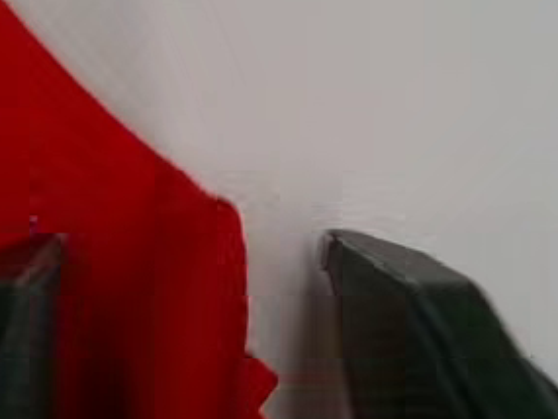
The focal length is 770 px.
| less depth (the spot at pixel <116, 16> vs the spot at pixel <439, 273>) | The spot at pixel <439, 273> |
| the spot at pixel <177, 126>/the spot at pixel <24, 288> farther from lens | The spot at pixel <177, 126> |
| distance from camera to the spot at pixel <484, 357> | 6.9 centimeters |
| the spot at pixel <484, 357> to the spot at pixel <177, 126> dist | 5.5 centimeters |
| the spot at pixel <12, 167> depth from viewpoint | 10.0 centimeters |
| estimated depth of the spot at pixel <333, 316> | 10.0 centimeters |
